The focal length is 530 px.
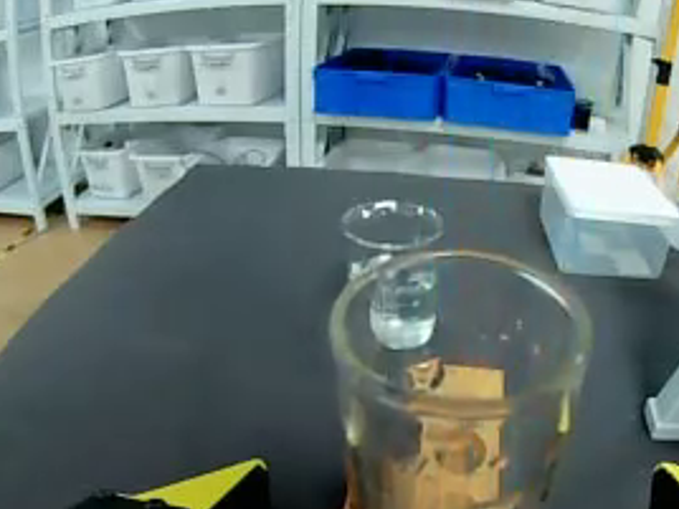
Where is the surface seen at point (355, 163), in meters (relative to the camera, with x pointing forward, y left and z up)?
(2.037, -0.057, 0.349)

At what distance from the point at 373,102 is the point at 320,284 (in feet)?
4.501

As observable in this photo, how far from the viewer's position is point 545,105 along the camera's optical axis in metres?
1.538

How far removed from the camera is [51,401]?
32.2cm

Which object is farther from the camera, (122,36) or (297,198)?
(122,36)

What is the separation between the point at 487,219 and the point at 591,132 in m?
1.352

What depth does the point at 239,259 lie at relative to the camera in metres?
0.476

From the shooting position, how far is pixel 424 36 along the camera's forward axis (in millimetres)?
2091

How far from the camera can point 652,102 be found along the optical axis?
1.405 metres

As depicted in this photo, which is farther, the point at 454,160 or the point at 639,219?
the point at 454,160

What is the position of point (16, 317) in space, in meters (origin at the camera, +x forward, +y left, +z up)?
(1.737, 1.235, -0.208)

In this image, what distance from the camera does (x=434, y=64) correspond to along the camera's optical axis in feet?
6.731

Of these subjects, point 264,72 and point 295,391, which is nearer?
point 295,391

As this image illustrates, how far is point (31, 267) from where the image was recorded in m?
2.050

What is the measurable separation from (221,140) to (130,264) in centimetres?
182.2

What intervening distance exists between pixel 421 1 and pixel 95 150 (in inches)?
60.33

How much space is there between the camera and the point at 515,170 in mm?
2124

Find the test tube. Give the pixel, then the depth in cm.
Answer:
(454, 452), 6.3 cm
